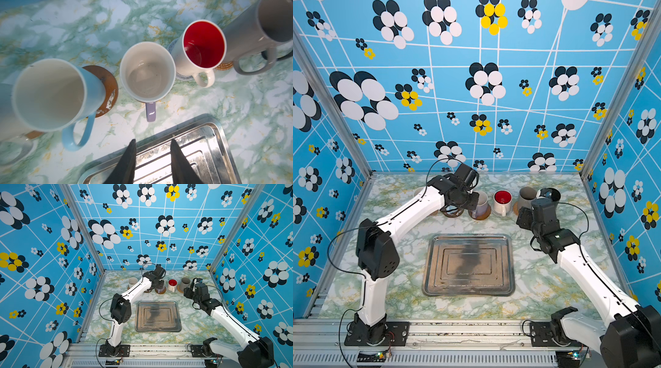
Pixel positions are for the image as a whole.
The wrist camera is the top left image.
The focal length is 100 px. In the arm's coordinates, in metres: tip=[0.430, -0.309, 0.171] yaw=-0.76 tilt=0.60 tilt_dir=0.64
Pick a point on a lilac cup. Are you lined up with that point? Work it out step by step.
Lilac cup: at (146, 71)
Spot straight below the gripper: (144, 116)
Error right in the image ~ 0.005 m
Error up in the image ~ 0.098 m
Image right, in the arm's axes = (cos(yaw), sin(yaw)) = (cos(-0.76), sin(-0.76)) = (0.725, -0.689)
Image up, in the arm's axes = (-sin(yaw), cos(yaw)) = (0.689, 0.725)
Move = error right * image right + error up * image up = 0.005 * (0.725, -0.689) + 0.098 * (0.689, 0.725) = (0.071, 0.068) m
New position = tip + move = (0.430, -0.309) + (0.071, 0.068) = (0.501, -0.241) m
Distance to move = sqrt(0.071**2 + 0.068**2) = 0.098 m
Lined up (within 0.02 m)? 0.098 >= 0.02, so no
